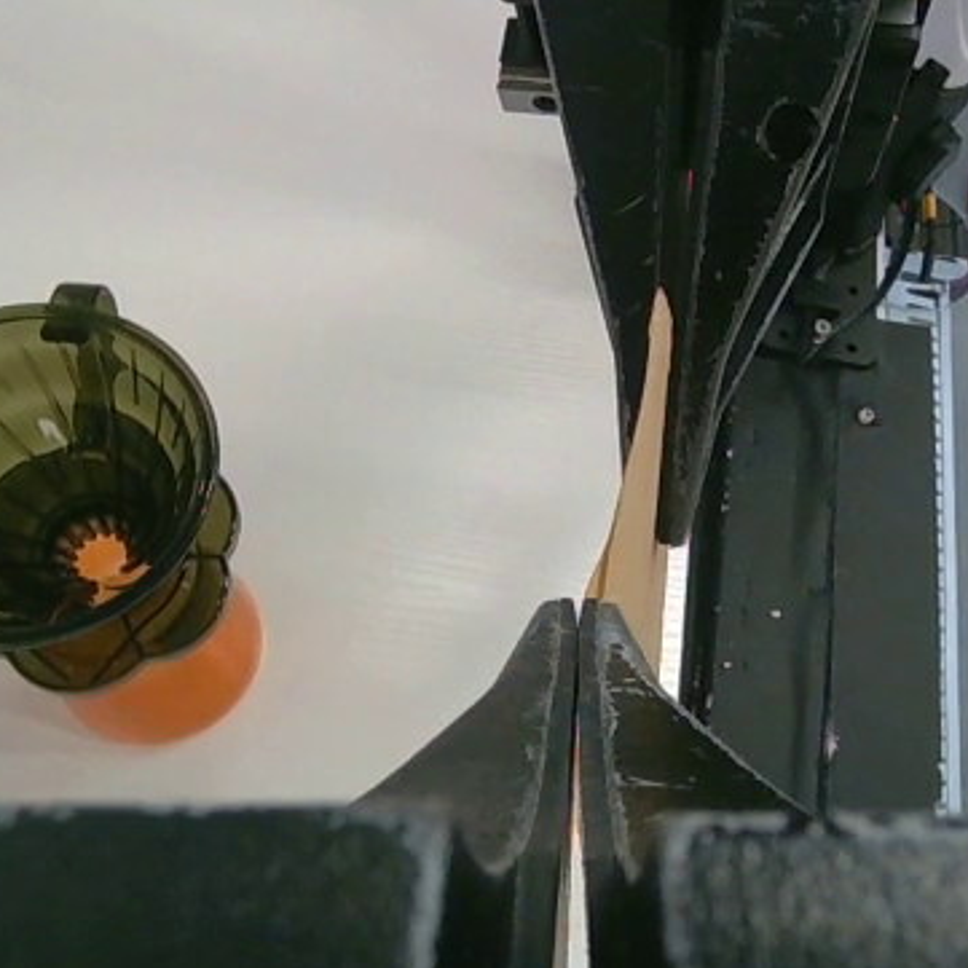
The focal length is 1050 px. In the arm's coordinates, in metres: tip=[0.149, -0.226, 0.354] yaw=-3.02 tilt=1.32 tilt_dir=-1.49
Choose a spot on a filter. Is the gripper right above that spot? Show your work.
Filter: pixel (22, 478)
Where the gripper would land: (481, 868)
Gap right in the image ≈ -0.160 m
Gap up in the image ≈ 0.104 m
Image right, in the arm's axes = (cos(yaw), sin(yaw)) = (cos(-3.02), sin(-3.02)) = (-0.993, -0.121)
Image up, in the arm's axes = (-sin(yaw), cos(yaw)) = (0.121, -0.993)
Move = gap right × image right + gap up × image up = -0.160 × (-0.993, -0.121) + 0.104 × (0.121, -0.993) = (0.171, -0.084) m
New position = tip + move = (0.149, -0.226) + (0.171, -0.084) = (0.320, -0.310) m
Distance to move = √(0.171² + (-0.084)²) = 0.191 m
Lined up (within 0.02 m)? 0.191 ≥ 0.02, so no
